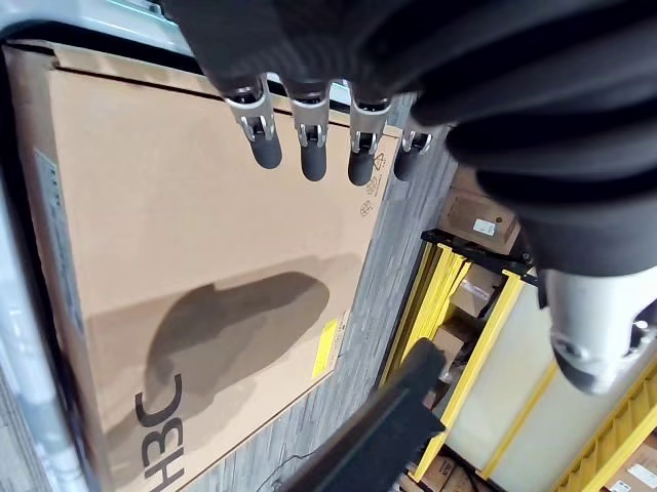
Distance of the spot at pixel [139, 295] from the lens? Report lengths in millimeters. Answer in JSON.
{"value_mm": 232}

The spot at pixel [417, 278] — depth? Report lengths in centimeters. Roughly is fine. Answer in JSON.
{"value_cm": 186}

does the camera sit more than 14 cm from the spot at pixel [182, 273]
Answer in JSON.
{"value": true}

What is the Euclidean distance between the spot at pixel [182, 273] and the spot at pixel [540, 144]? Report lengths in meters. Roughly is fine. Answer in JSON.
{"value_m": 0.25}

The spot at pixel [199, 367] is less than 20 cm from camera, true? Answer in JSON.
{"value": false}

